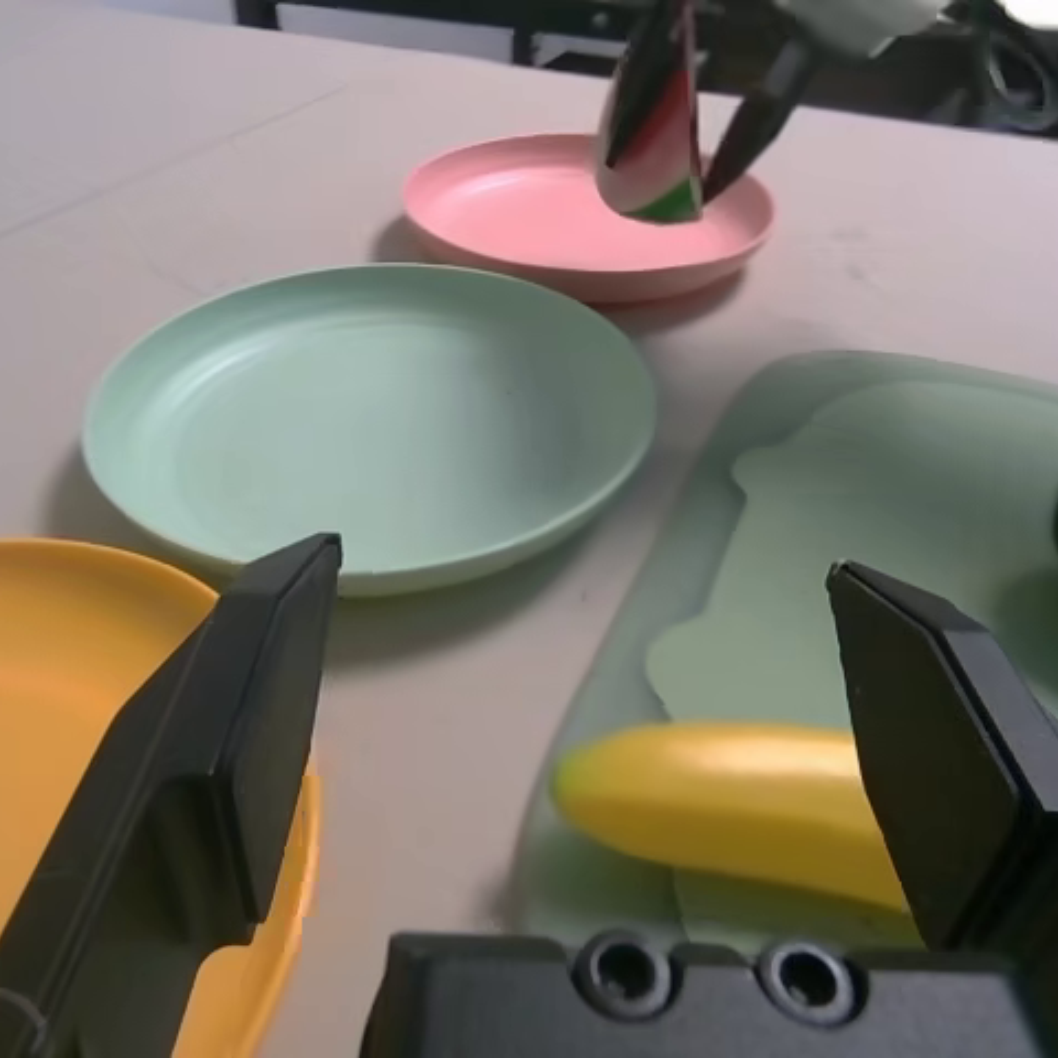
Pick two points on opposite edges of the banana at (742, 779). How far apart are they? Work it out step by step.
Actual span ≈ 3.4 cm
Edge pixels: (724, 874), (754, 723)
Span in pixels = √((754 − 724)² + (874 − 723)²) = 154 px
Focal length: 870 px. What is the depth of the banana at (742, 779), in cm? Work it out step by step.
Depth = focal length × actual span ÷ span in pixels = 870 × 3.4 ÷ 154 = 19.2 cm
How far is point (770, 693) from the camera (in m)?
0.251
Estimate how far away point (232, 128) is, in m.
0.633
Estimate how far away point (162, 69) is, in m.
0.761
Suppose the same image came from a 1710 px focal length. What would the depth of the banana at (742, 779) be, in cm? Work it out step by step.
Depth = focal length × actual span ÷ span in pixels = 1710 × 3.4 ÷ 154 = 37.8 cm
